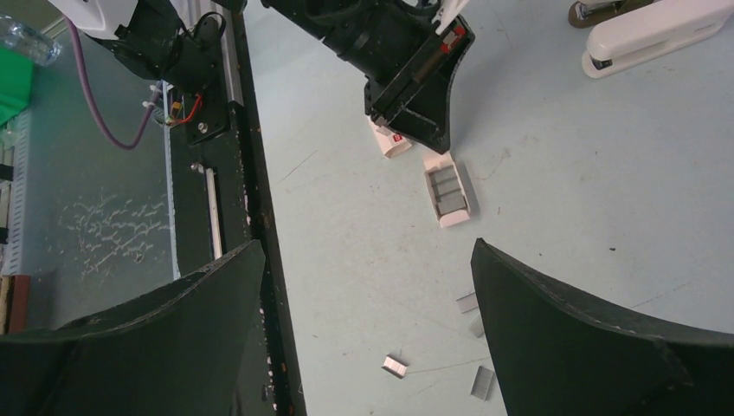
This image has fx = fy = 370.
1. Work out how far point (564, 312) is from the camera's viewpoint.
80 millimetres from the camera.
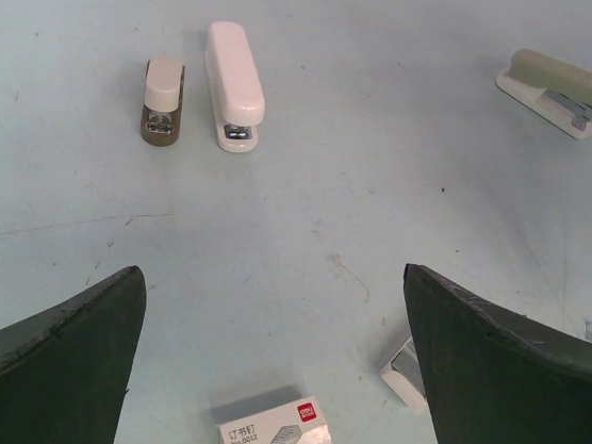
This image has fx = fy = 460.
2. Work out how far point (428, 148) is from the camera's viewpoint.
398 millimetres from the camera.
